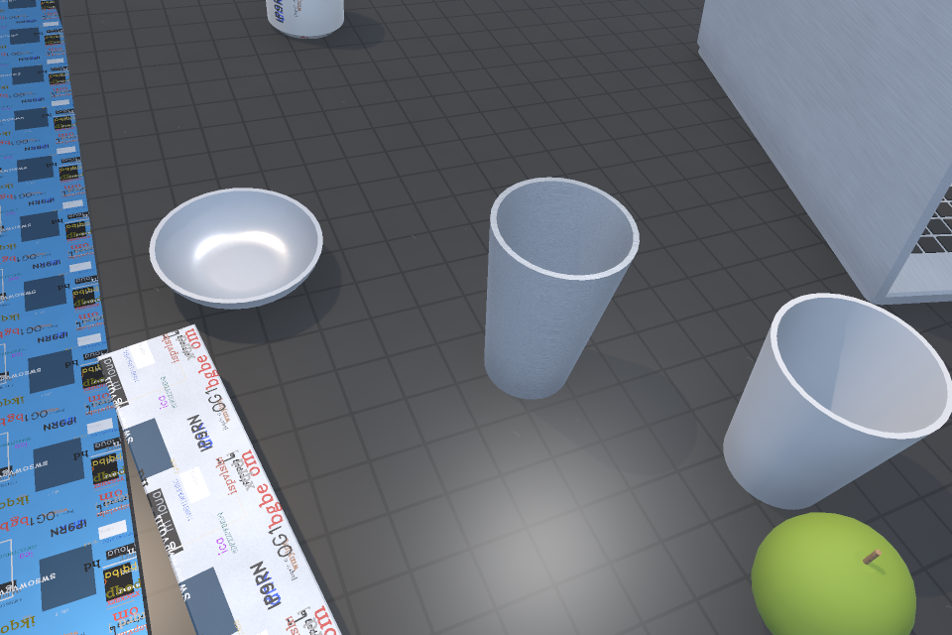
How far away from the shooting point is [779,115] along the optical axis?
22.69 inches

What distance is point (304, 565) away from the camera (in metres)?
0.302

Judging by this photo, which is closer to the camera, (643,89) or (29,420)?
(643,89)

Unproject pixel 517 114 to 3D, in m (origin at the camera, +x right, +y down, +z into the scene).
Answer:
(0.035, -0.170, 0.605)

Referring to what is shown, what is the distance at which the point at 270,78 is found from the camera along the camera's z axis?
59.8cm

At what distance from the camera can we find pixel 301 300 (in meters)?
0.445

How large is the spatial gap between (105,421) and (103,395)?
62 millimetres

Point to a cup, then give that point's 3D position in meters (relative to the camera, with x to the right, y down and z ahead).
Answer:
(540, 301), at (0.031, -0.008, 0.341)

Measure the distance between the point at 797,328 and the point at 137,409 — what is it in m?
0.331

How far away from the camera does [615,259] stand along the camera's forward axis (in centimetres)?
37.0

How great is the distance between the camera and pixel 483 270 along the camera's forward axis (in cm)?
48.0

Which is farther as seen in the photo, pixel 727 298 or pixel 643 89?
pixel 643 89

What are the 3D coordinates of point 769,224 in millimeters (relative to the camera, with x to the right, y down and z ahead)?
(223, -70, 548)

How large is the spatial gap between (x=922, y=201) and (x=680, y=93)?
27.6 centimetres

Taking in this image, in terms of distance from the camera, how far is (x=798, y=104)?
54.7 cm

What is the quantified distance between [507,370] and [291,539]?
0.148 metres

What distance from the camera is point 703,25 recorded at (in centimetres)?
68.7

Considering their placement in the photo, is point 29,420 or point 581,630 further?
point 29,420

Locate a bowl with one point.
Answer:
(236,247)
